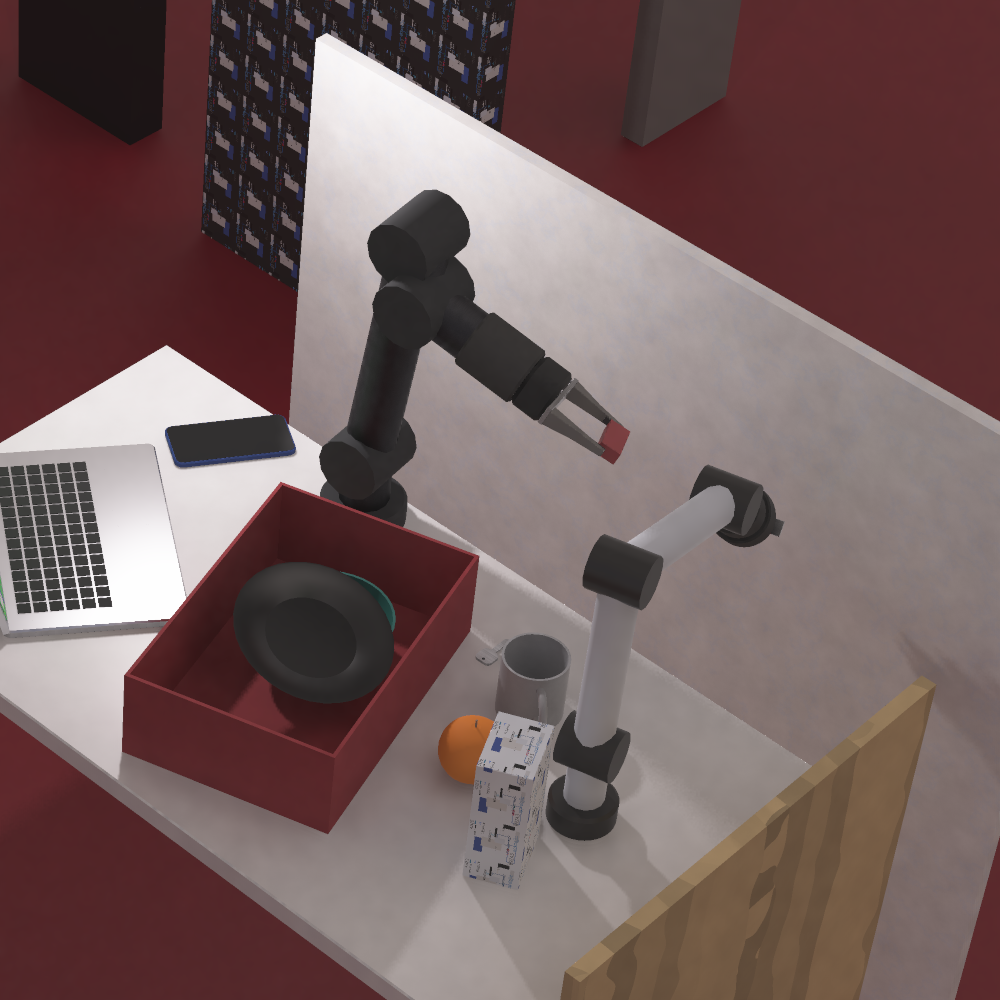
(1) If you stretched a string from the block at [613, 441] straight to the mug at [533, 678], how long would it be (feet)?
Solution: 1.0 ft
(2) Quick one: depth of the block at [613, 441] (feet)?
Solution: 12.7 ft
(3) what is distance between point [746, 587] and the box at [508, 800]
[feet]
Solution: 2.4 ft
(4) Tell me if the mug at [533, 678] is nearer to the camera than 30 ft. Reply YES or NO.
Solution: YES
